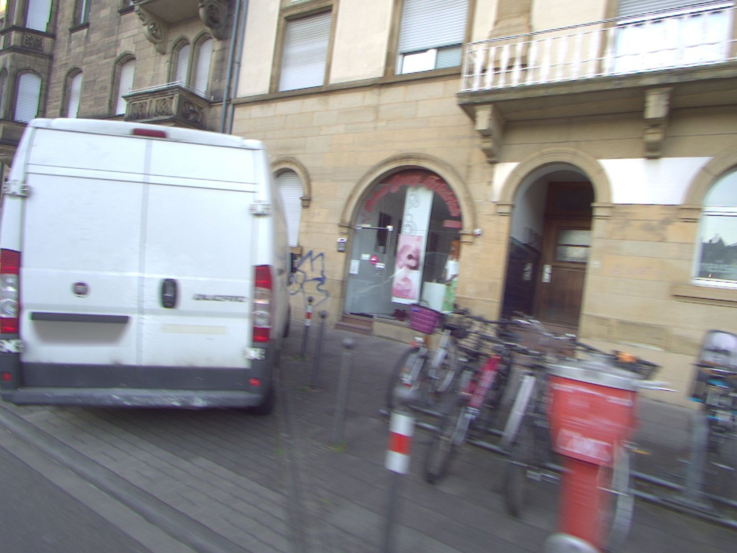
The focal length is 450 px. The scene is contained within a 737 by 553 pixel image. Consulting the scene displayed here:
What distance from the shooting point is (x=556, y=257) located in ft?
34.2

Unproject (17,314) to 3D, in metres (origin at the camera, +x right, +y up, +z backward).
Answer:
(-2.58, -0.27, -3.36)

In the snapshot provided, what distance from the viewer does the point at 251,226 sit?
12.0ft

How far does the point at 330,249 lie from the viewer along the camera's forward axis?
34.0 ft

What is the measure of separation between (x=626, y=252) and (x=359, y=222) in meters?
5.51

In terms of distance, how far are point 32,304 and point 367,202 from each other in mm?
7445

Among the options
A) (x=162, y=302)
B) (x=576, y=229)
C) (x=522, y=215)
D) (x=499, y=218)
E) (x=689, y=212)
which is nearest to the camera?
(x=162, y=302)

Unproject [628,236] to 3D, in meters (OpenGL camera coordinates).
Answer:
(4.13, 0.62, -7.22)

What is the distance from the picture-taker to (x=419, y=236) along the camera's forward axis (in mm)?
9644

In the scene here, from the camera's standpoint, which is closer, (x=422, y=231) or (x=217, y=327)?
(x=217, y=327)

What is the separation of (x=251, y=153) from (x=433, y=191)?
640 centimetres

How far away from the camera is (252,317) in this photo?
3665 mm

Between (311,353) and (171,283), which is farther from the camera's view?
(311,353)

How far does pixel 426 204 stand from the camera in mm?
9618

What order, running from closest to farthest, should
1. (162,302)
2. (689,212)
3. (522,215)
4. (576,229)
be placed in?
1. (162,302)
2. (689,212)
3. (522,215)
4. (576,229)

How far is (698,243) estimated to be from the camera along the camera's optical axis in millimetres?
6830

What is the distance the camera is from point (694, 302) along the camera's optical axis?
668 cm

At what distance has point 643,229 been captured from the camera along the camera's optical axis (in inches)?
280

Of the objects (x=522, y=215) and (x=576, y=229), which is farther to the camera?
(x=576, y=229)

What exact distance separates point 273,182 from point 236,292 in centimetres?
99

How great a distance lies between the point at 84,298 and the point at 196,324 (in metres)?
0.82

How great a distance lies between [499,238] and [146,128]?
6.30 meters

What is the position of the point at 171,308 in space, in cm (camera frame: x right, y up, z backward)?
(-151, -24, -350)
